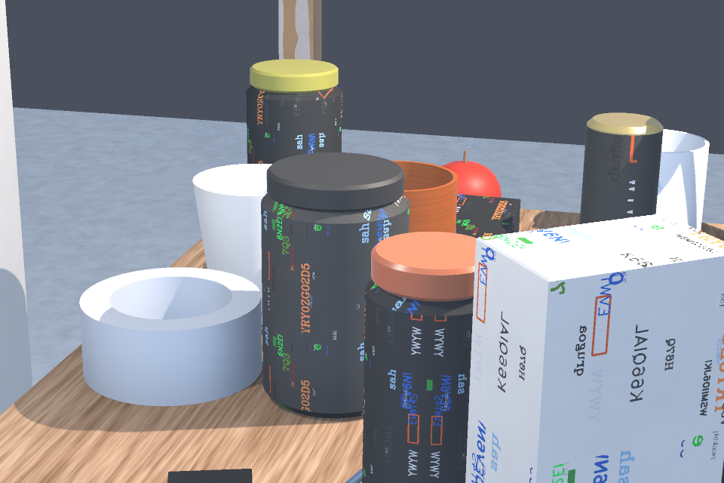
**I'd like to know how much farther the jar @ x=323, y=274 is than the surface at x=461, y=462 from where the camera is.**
roughly 5.0 in

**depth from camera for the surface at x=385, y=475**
roughly 23.6 in

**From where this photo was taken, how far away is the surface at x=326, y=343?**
roughly 28.8 in

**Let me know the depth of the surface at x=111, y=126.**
roughly 218.0 in

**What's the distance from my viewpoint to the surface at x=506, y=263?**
roughly 19.9 in

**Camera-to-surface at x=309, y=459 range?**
roughly 27.7 in

